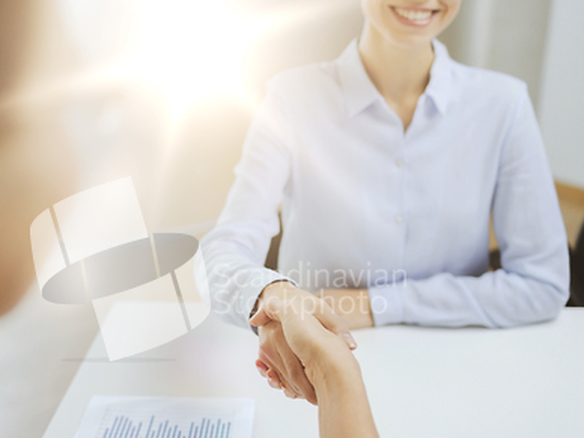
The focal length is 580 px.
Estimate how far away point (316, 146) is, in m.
0.79
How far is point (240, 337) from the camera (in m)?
0.66
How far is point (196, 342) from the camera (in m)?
0.67
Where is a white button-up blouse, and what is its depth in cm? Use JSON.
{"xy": [395, 197], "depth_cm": 77.4}
